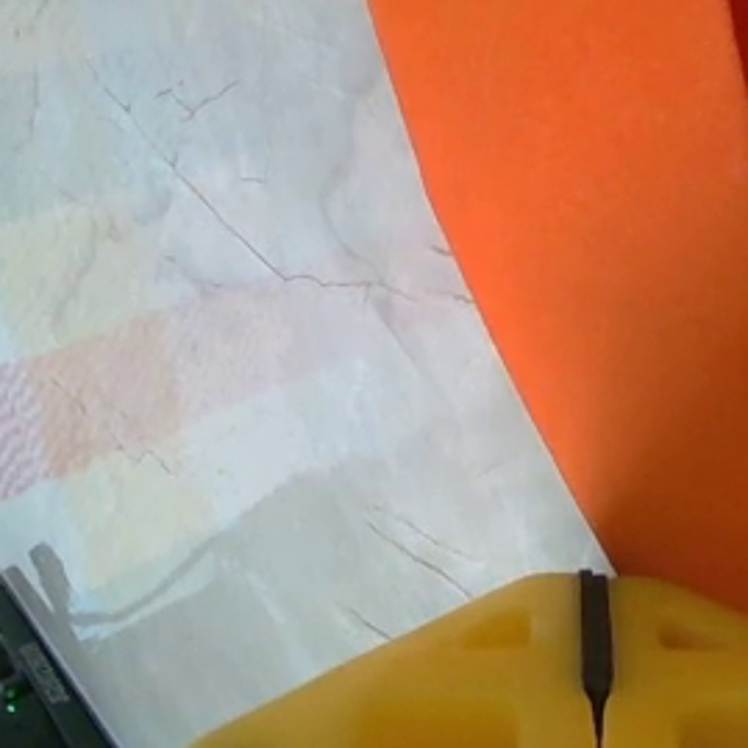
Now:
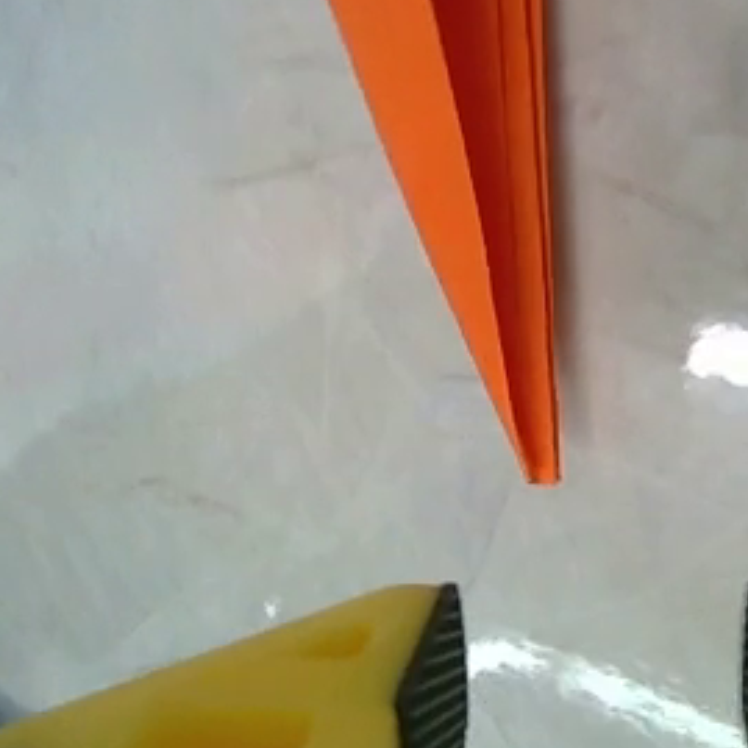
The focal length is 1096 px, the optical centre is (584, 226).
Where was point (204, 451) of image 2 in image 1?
out of view
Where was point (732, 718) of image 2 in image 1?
out of view
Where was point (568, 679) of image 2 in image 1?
out of view
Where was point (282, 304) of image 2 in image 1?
out of view
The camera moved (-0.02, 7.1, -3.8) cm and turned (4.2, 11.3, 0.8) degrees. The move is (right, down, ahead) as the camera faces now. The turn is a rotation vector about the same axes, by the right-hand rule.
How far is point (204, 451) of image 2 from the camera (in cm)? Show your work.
Same point in image 1: out of view, so can't triangulate
Depth by eye ≈ 19.8 cm
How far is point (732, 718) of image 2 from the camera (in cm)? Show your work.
Same point in image 1: out of view, so can't triangulate
Depth by eye ≈ 13.5 cm
